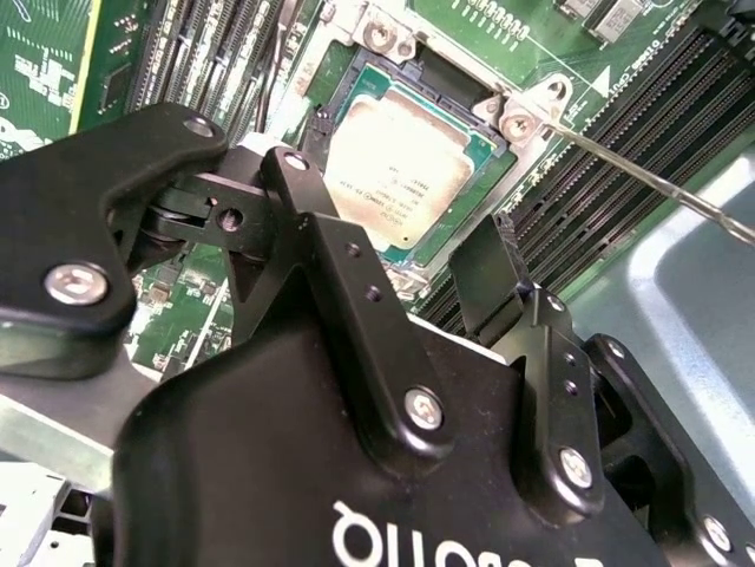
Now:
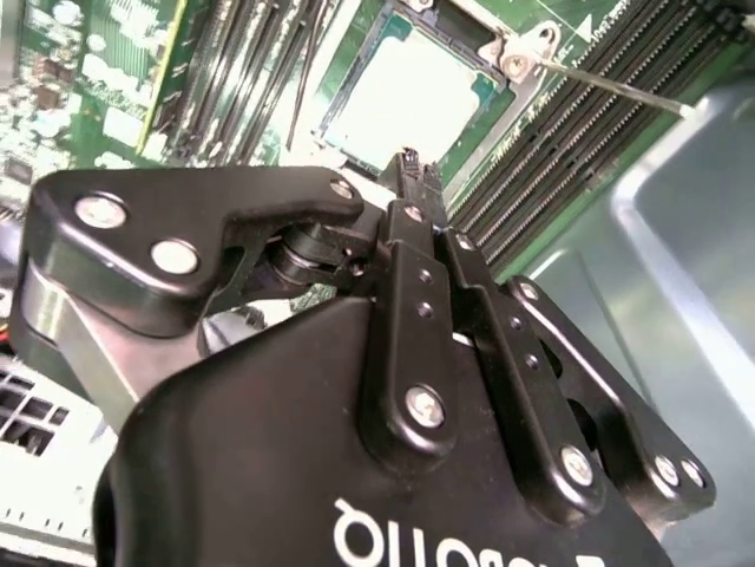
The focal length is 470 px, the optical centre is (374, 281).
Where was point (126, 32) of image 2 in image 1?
[40, 87]
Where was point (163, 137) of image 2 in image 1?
hidden
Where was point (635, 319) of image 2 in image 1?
hidden
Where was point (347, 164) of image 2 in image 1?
hidden
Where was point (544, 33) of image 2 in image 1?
[553, 87]
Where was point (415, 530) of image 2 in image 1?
on the gripper
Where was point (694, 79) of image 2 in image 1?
[731, 139]
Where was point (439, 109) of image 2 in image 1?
[425, 175]
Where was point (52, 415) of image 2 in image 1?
out of view
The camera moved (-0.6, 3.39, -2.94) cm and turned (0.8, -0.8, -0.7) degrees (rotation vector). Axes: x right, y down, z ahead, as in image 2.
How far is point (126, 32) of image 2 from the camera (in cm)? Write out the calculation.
Same point in image 1: (40, 87)
Lens distortion: small
With the camera's turn undone = (40, 87) rotated by (-0.8, 0.8, 0.7) degrees = (54, 93)
Disparity in x = 54 - 126 = -72 px
Pixels from centre = 54 - 374 = -320 px
Depth = (focal length * move right - pixels from centre * move ahead) / disparity = (470 * (-0.6) - (-320) * (-2.94)) / (-72) = (-282 - 940.8) / (-72) = -1222.8 / (-72) = 17.0 cm
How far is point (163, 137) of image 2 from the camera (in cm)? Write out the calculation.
Same point in image 1: hidden, so can't triangulate
Depth: about 17.6 cm
